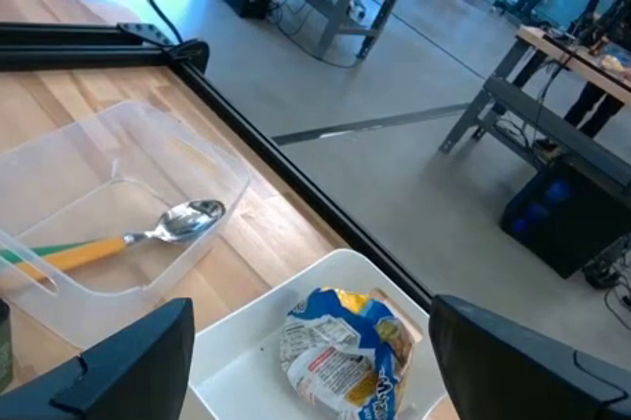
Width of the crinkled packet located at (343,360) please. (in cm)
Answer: 8.8 cm
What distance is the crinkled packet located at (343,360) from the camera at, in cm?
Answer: 31.1 cm
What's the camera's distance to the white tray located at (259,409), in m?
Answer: 0.339 m
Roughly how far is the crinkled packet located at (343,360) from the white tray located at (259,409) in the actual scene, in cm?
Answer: 8.0 cm
